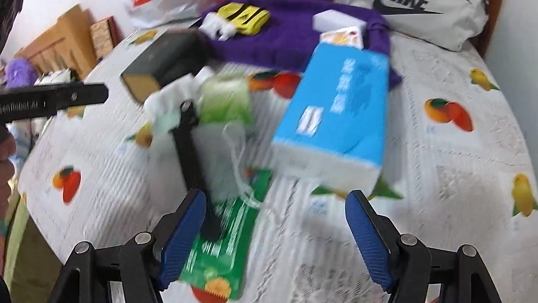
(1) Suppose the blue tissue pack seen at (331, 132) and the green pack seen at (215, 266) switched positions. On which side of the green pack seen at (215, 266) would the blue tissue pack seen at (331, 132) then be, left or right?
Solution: Left.
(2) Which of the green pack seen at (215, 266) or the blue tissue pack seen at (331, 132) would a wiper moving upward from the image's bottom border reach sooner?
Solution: The green pack.
